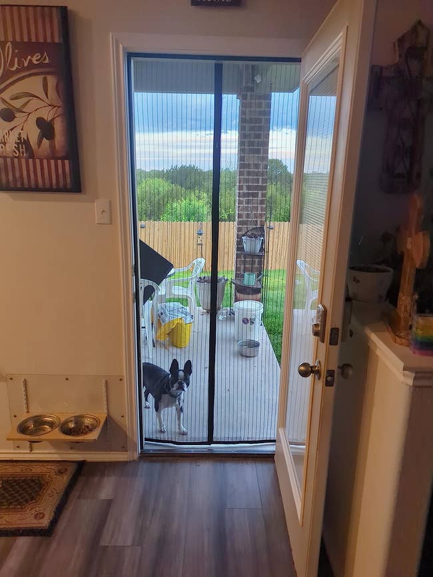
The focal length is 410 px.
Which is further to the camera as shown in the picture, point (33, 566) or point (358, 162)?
point (33, 566)

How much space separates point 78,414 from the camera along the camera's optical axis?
2172mm

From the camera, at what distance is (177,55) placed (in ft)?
5.96

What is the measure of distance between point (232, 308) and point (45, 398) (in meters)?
1.10

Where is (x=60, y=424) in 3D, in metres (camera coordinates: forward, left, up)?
(2.11, 0.80, -0.70)

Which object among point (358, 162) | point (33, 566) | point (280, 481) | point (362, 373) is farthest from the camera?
point (280, 481)

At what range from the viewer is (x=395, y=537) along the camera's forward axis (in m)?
1.10

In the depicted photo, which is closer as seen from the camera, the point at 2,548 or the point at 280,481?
the point at 2,548

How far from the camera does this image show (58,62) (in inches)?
67.6

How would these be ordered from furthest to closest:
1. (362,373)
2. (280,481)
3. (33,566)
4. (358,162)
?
(280,481) → (33,566) → (362,373) → (358,162)

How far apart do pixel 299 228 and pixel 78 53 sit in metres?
1.20

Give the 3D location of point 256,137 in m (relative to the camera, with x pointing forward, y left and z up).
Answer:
(1.97, -0.19, 0.73)

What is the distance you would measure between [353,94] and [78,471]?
210 centimetres

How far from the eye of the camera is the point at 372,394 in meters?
1.24

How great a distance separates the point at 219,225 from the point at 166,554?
148cm

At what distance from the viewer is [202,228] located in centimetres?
208

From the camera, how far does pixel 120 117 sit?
1.80 metres

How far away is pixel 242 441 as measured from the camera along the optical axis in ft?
7.77

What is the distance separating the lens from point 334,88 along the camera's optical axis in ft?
4.25

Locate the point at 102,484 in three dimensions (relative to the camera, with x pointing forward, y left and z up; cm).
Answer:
(206, 57, -99)

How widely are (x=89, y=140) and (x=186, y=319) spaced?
1.00 m

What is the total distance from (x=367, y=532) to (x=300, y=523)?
0.34 meters
